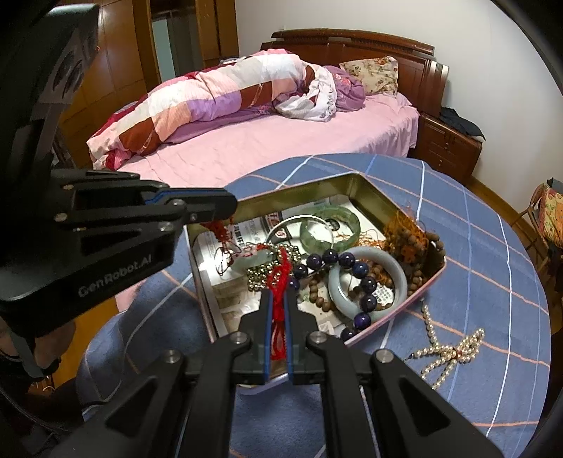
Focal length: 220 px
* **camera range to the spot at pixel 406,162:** 12 in.
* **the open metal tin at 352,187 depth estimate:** 10 in.
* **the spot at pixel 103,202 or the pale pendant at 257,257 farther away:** The pale pendant at 257,257.
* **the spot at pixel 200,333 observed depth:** 6 in.
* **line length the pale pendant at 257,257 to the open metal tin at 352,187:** 6 in.
